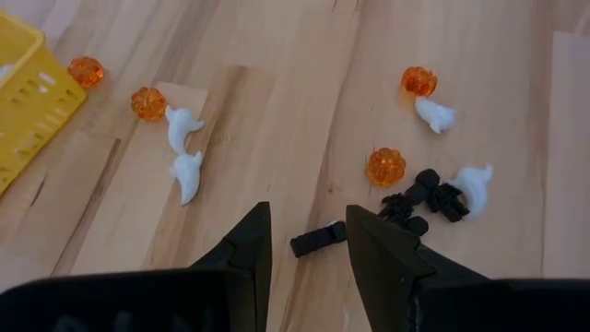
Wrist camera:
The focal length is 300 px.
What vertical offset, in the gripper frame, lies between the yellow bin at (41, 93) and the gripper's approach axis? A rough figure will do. 4 cm up
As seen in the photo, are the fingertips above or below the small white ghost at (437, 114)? Below
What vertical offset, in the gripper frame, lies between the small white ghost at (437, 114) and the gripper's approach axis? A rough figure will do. 2 cm up
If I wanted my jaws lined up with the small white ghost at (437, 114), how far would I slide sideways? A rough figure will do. 8 cm right
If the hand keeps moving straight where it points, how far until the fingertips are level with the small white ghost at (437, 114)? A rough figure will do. 9 cm
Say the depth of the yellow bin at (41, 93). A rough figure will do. 19 cm
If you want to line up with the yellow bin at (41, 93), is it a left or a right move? Left
